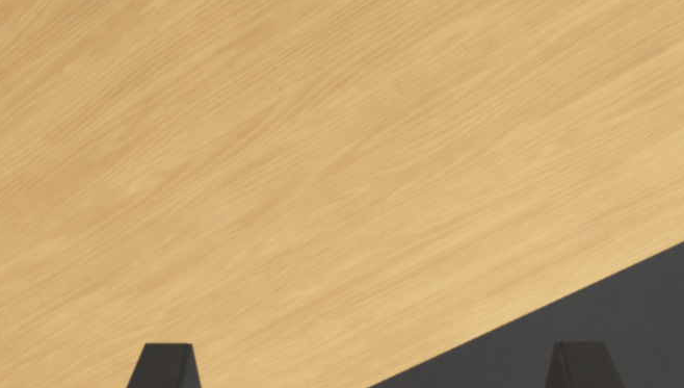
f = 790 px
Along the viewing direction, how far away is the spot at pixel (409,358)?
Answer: 594 millimetres
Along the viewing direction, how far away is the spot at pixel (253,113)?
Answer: 467 millimetres
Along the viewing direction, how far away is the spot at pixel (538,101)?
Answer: 462 millimetres
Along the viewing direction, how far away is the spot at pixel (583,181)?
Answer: 497 millimetres
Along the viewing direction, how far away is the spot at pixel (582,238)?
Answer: 524 millimetres
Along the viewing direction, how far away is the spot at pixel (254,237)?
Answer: 523 millimetres
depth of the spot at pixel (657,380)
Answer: 1681 millimetres
